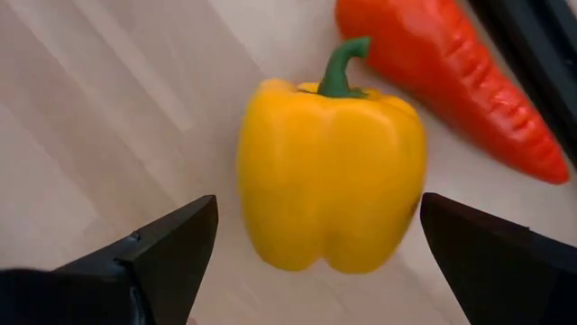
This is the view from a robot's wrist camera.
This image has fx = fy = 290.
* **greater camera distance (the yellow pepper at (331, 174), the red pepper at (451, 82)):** the red pepper
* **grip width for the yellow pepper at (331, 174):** 2.6 inches
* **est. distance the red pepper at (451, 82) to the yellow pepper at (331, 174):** 2.7 inches
